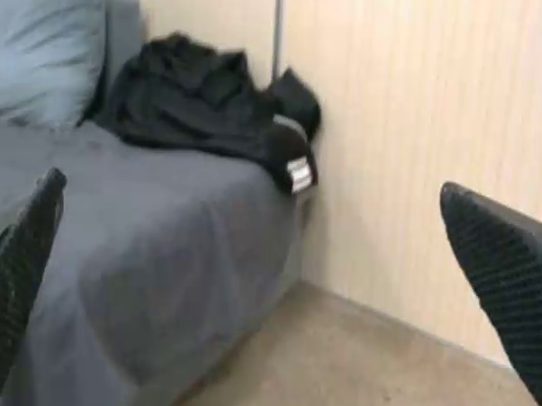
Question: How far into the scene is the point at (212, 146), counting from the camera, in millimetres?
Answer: 885 mm

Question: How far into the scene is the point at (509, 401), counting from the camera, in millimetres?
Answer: 840 mm

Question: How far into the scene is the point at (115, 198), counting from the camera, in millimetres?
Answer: 635 mm

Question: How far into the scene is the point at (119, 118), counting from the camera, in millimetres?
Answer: 1017 mm

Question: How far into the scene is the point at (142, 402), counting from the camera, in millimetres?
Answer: 589 mm

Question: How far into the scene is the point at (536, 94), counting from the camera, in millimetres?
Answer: 831 mm

